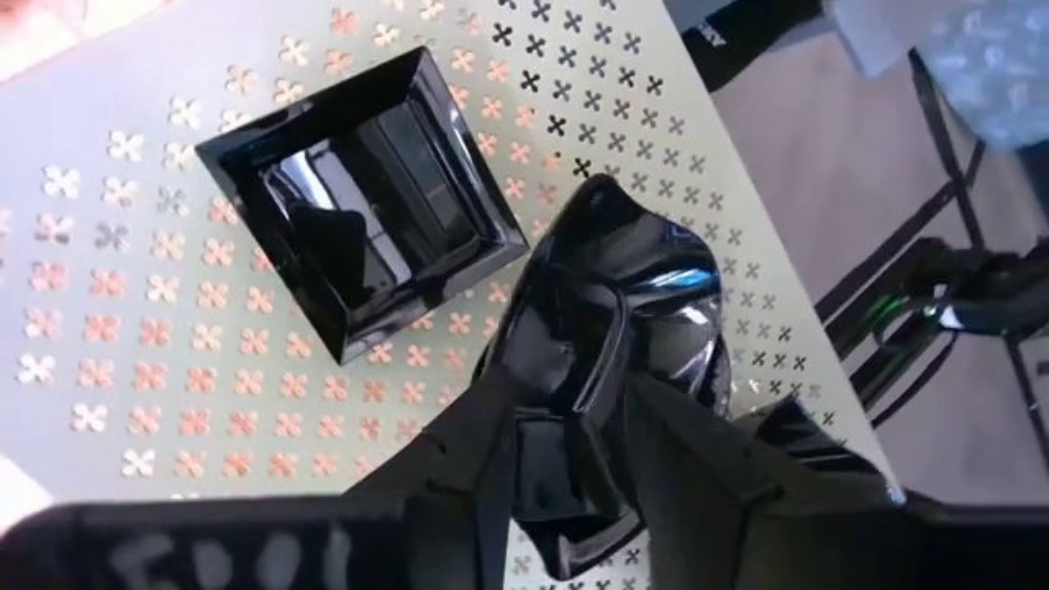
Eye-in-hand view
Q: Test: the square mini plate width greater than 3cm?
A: Yes.
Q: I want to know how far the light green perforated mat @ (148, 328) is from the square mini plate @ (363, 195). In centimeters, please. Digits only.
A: 6.3
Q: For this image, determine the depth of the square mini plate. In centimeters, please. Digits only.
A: 14.1
